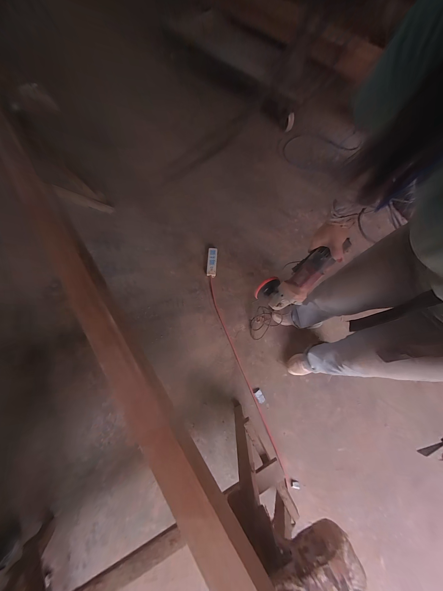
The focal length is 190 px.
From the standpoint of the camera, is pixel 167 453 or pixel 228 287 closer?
pixel 167 453

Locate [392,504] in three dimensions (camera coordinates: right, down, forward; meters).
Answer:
(0.792, 0.966, 0.889)

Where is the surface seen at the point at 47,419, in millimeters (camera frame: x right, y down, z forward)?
(-861, 612, 953)

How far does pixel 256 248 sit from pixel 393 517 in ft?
4.88

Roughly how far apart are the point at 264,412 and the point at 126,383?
2.716 feet

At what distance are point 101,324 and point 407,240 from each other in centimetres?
74.7

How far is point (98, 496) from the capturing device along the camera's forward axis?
2.788 feet

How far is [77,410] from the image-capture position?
37.33 inches

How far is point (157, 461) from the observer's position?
14.03 inches

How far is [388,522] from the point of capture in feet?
2.85

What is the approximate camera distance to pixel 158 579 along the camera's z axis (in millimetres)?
810

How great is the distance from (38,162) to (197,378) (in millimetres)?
1235

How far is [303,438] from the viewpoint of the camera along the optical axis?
37.51 inches

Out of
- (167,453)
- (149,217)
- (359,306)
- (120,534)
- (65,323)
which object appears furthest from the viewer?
(149,217)

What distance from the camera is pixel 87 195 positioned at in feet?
3.48

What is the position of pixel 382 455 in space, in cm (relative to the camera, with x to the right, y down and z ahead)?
(79.8, 79.3, 95.2)

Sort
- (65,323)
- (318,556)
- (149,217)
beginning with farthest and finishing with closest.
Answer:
1. (149,217)
2. (65,323)
3. (318,556)

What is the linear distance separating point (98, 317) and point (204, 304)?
754 millimetres

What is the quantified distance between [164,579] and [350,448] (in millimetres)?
988

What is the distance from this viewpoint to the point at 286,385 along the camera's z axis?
1006 millimetres

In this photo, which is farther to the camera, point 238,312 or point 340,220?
point 238,312

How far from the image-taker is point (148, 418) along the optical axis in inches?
14.85

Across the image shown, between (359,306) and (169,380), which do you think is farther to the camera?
(169,380)
